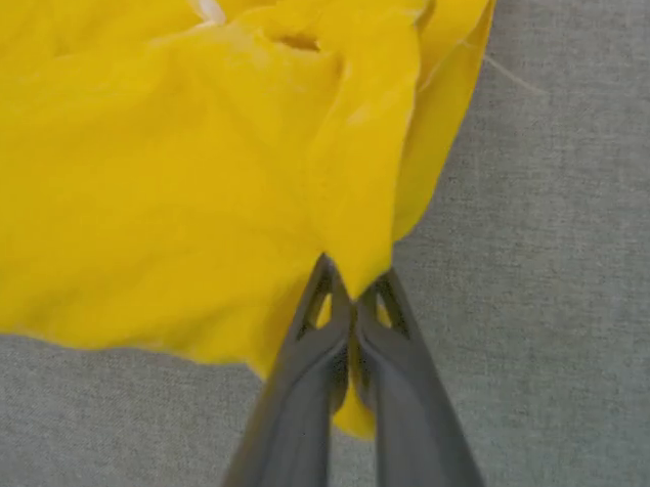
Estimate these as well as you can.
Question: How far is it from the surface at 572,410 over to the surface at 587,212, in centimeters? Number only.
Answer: 5.1

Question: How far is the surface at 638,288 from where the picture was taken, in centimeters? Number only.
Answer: 12.6

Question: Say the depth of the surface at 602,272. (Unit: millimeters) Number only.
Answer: 128

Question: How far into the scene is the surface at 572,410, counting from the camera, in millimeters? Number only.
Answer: 128

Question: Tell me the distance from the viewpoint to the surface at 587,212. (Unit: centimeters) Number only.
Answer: 12.9

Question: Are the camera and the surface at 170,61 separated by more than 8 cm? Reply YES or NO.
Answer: YES

